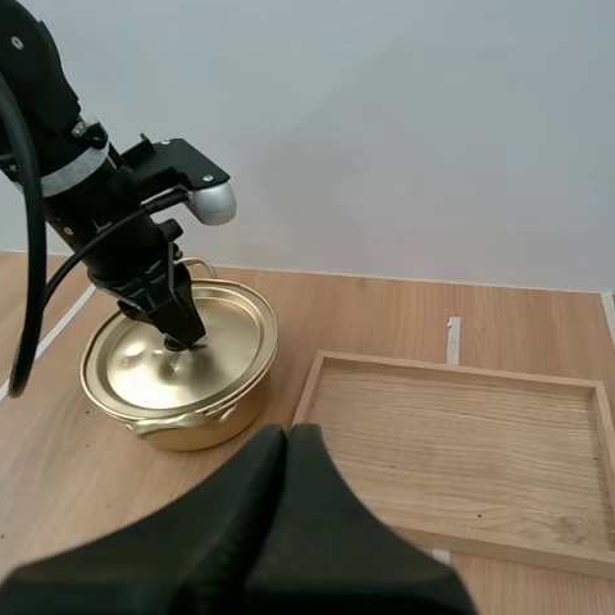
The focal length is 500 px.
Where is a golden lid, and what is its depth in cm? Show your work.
Pixel: (132, 377)
Opposite edges: (88, 395), (274, 318)
Apparent size = √((274 − 88)² + (395 − 318)²) = 201 px
Real size ≈ 16.5 cm
Distance = focal length × real size ÷ apparent size = 500 × 16.5 ÷ 201 = 41.0 cm
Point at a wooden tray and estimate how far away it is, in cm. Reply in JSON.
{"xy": [488, 464], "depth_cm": 40.2}
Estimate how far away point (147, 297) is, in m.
0.34
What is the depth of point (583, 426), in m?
0.42
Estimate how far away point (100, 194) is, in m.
0.31
